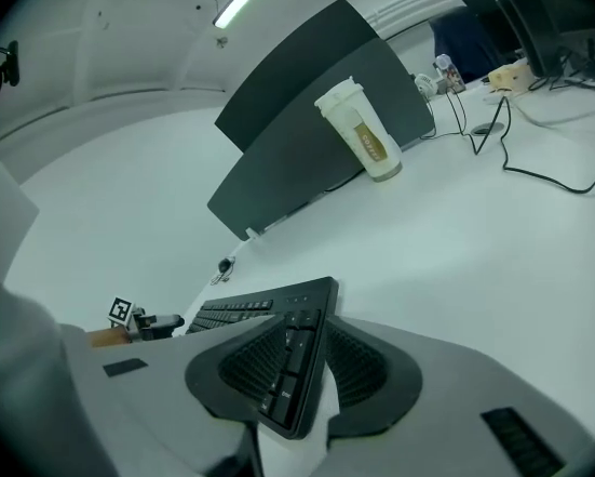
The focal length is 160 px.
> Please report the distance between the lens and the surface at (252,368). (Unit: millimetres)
Close to 69 millimetres.
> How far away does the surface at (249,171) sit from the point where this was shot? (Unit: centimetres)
49.4 centimetres, roughly.
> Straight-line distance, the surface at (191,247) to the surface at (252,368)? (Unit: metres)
Approximately 1.551 metres.
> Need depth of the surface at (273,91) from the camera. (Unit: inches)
About 16.5 inches from the camera.
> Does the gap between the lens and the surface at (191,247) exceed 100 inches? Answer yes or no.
no
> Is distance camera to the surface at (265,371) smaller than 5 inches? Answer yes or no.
yes
